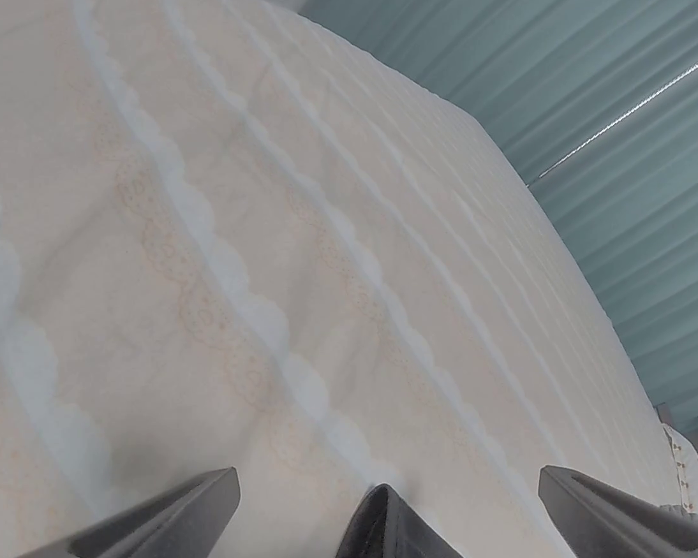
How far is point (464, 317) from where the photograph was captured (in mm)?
234

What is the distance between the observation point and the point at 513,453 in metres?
0.185

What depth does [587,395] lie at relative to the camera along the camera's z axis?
351 millimetres

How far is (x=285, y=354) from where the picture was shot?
0.129 metres

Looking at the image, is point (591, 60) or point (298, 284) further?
point (591, 60)

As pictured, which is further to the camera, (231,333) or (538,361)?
(538,361)

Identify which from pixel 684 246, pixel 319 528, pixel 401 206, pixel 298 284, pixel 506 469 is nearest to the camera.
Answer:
pixel 319 528

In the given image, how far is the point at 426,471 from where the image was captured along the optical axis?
13.7cm

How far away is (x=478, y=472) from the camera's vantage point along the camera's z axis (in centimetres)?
15.6

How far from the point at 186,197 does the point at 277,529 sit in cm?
13.4

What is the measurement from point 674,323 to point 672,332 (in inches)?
1.85

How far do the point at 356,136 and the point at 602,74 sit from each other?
1.540 metres

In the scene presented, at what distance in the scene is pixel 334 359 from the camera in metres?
0.143

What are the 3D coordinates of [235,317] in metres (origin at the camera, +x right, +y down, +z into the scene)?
(-0.044, 0.014, 0.124)

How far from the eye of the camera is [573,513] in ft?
0.194

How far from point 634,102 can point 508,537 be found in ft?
5.552

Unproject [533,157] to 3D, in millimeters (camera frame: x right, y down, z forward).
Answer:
(813, -573, 1323)

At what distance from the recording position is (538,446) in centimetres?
20.9

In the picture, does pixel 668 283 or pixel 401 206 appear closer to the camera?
pixel 401 206

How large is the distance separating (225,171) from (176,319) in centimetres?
8.5

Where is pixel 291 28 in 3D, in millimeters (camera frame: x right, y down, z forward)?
(-78, -311, 362)

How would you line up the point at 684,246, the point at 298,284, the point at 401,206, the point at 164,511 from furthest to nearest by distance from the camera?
the point at 684,246 > the point at 401,206 > the point at 298,284 > the point at 164,511

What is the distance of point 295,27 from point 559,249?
0.826 metres
